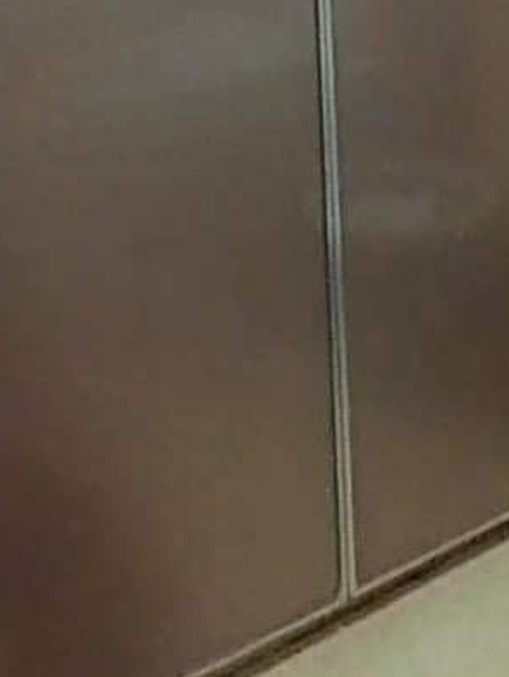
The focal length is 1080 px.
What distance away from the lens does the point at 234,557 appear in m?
1.102

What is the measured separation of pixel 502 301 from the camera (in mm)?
1304

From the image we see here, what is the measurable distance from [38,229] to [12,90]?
0.124 meters

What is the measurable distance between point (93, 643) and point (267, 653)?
0.178 meters

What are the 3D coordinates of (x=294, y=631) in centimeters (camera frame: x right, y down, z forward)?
(4.1, 28.7, 113.0)

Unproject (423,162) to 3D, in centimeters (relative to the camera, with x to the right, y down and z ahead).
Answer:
(20.6, -21.4, 129.5)

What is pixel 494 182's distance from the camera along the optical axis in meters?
1.274

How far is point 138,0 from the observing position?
0.834 meters

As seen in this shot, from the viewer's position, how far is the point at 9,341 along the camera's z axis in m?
0.906

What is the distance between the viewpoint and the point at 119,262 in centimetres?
94.1

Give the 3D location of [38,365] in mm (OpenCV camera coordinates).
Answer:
(-181, 20, 934)

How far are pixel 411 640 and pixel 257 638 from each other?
17.2 cm

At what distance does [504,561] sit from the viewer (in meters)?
1.259

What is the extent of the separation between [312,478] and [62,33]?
1.699 feet

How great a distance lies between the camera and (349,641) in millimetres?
1181

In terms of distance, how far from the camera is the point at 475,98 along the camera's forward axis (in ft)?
4.081
